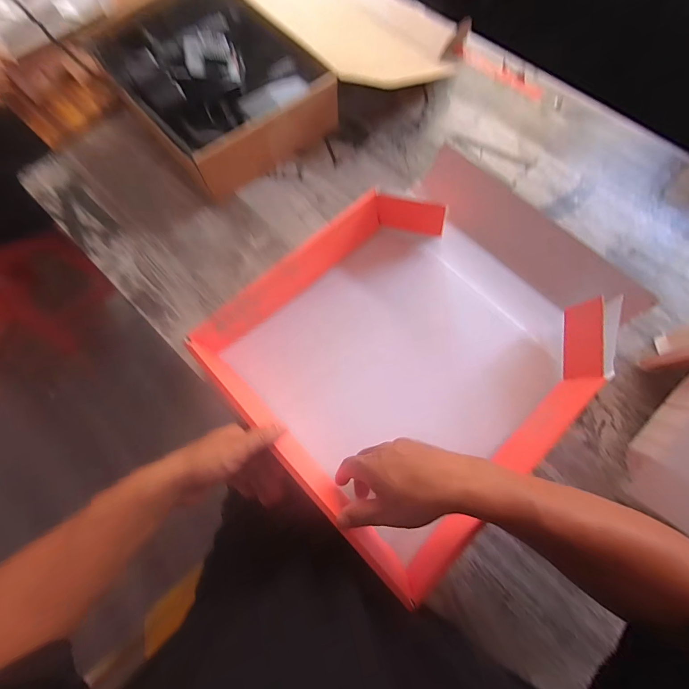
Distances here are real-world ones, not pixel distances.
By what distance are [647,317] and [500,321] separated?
199 millimetres

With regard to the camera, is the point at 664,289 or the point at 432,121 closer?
the point at 664,289

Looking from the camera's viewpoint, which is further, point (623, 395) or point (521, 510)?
point (623, 395)

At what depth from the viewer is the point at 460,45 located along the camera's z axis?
64.9 cm

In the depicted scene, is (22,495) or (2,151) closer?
(2,151)

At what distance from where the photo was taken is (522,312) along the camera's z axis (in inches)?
18.33

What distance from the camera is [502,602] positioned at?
372 millimetres

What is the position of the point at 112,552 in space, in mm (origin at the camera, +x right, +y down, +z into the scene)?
(-195, 175, 283)

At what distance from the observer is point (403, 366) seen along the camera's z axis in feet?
1.57

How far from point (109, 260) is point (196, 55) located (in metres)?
0.36

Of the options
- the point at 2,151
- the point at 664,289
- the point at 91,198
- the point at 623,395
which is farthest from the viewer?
the point at 2,151

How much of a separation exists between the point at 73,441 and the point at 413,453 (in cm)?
150.2

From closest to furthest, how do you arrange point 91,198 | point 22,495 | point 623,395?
point 623,395, point 91,198, point 22,495

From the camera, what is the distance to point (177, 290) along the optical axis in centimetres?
50.6

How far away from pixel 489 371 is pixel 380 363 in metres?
0.15

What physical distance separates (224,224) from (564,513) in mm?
556

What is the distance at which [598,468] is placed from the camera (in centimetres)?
41.3

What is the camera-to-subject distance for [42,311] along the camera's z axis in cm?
131.9

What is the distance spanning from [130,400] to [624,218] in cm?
158.2

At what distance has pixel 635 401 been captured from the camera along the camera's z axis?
0.43m

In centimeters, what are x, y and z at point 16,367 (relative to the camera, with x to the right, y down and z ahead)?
(-128.3, 8.8, 131.8)

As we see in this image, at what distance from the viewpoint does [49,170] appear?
58.4 centimetres

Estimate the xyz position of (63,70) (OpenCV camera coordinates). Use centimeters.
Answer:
(-53.2, -51.8, 63.7)
